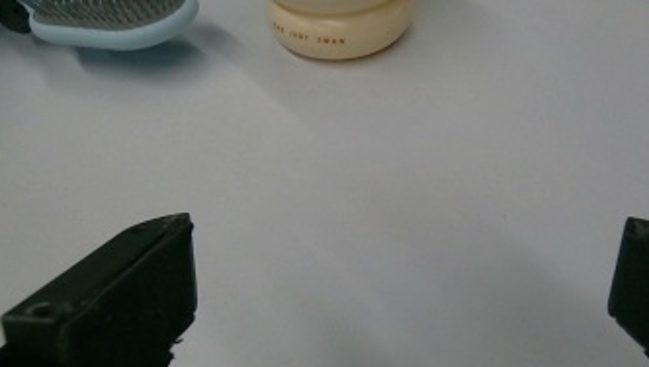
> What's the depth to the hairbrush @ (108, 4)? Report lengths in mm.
Maybe 291 millimeters.
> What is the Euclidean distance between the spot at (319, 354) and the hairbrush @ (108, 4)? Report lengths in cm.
About 26.2 centimeters.
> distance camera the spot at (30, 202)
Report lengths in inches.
I'd say 9.5 inches.
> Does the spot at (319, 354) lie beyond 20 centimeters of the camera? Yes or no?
No
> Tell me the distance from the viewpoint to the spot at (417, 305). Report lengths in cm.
It's about 17.1 centimeters away.
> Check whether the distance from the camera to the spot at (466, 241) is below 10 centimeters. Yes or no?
No
